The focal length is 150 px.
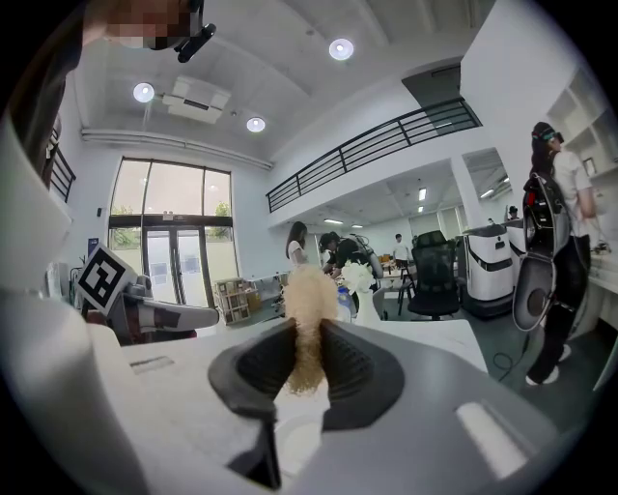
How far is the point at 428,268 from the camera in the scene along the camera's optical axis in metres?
1.50

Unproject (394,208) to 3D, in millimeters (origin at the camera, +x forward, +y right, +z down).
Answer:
(4505, 2875, -1295)

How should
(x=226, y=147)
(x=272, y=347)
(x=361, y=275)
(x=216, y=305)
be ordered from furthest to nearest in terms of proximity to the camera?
(x=226, y=147)
(x=216, y=305)
(x=361, y=275)
(x=272, y=347)

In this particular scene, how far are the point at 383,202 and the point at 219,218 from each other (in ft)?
16.46

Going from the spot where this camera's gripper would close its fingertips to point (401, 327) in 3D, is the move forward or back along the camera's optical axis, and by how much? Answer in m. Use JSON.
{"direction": "forward", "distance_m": 0.408}

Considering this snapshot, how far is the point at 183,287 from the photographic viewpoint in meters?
2.88

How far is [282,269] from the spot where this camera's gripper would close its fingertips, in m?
4.84

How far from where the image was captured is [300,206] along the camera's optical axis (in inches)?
162.88

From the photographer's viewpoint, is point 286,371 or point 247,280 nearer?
point 286,371

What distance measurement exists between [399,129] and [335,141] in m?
1.62

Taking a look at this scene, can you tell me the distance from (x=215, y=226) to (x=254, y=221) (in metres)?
1.20

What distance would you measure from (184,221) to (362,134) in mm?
5037

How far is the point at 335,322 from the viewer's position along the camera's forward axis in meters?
0.10

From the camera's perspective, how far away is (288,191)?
4.51 meters

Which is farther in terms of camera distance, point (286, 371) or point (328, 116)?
point (328, 116)

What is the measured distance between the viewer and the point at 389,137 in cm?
256.4

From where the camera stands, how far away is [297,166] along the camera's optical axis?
4205mm

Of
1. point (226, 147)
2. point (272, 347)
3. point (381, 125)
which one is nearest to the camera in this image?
point (272, 347)

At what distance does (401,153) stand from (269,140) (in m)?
4.28

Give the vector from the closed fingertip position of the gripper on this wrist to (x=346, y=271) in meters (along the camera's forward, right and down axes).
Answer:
(0.443, 0.145, 0.044)

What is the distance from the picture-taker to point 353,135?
9.938 feet

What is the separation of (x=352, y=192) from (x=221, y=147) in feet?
13.67

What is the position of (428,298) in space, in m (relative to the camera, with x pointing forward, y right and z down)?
(1.357, 1.358, 0.602)

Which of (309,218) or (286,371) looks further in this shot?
(309,218)

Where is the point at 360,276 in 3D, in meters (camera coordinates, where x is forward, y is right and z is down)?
(0.467, 0.168, 0.104)

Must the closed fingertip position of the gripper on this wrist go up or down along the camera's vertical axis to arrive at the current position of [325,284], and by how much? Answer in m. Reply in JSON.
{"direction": "up", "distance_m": 0.024}

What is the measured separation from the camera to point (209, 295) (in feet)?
10.72
